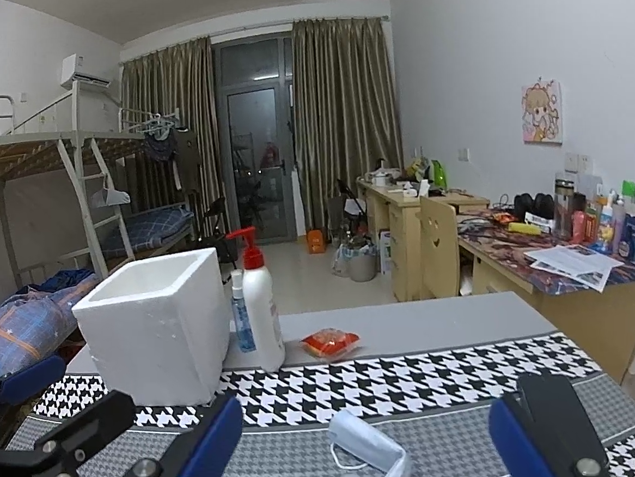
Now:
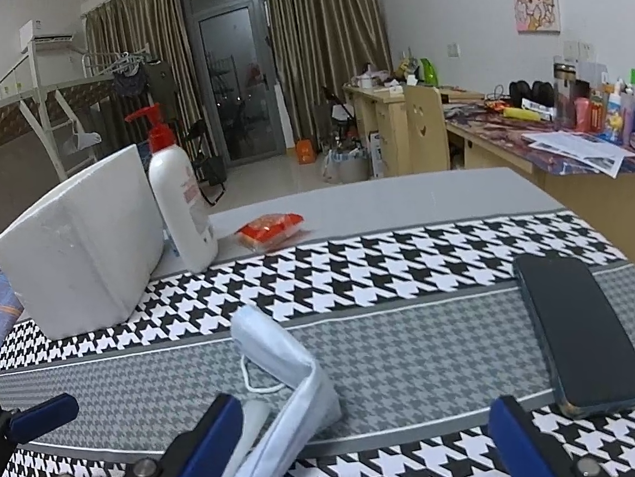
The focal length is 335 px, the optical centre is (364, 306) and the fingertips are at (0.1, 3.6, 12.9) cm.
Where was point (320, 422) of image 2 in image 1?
out of view
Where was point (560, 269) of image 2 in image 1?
[550, 383]
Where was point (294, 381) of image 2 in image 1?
[382, 462]
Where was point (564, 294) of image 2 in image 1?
[551, 400]
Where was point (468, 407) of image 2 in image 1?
out of view
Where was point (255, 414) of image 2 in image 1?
out of view
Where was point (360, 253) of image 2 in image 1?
[406, 370]
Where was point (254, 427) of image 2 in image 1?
out of view
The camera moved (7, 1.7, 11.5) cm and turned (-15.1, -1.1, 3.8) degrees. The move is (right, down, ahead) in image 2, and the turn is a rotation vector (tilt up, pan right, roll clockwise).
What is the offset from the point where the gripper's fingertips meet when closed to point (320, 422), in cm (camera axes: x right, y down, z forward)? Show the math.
In image 1: out of view, so can't triangulate
Estimated depth ≈ 17.1 cm
Right of the camera ≈ -2.4 cm
Down from the camera ≈ 6.2 cm
Offset = (right, down, depth) − fingertips = (-2.4, 6.2, 17.1) − (0.1, 3.6, 12.9) = (-2.5, 2.6, 4.2) cm
Between the fingers? no
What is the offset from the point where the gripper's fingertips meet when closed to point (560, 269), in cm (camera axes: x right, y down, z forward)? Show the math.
In image 1: (550, 383)
Lens distortion: too large to triangulate
Estimated depth ≈ 25.9 cm
Right of the camera ≈ 17.4 cm
Down from the camera ≈ -3.3 cm
Offset = (right, down, depth) − fingertips = (17.4, -3.3, 25.9) − (0.1, 3.6, 12.9) = (17.3, -6.9, 13.0) cm
Between the fingers? no
